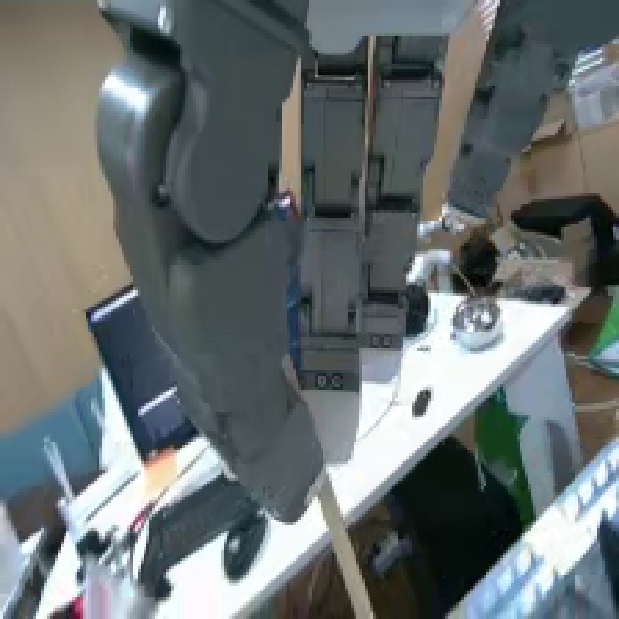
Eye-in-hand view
the point at <70, 324>–the point at <504, 330> distance (metres) ... 2.56
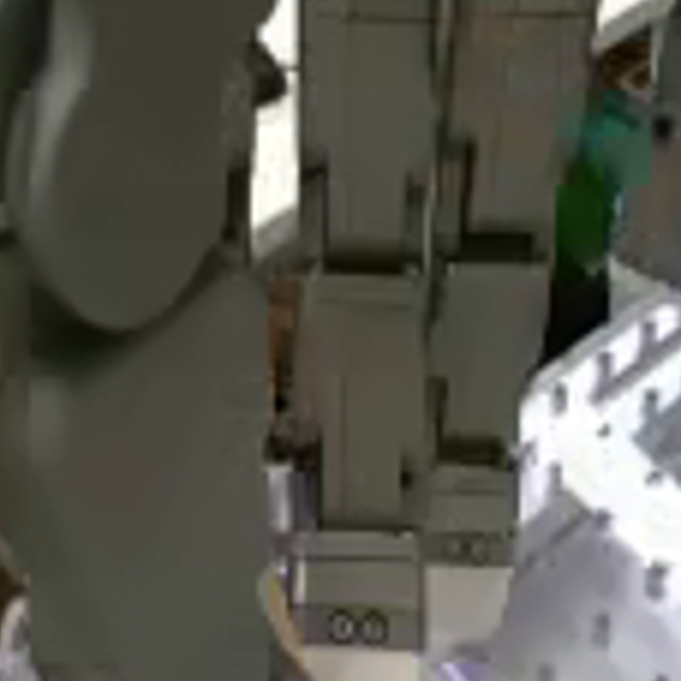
the point at <576, 642>–the point at <636, 8> distance (metres) ... 0.57
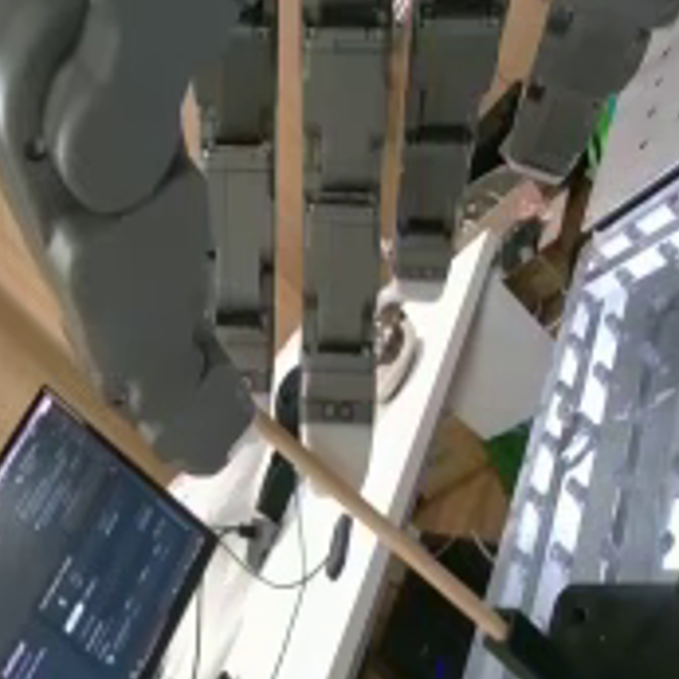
the point at <52, 378>–the point at <555, 327> distance (metres) ... 2.15
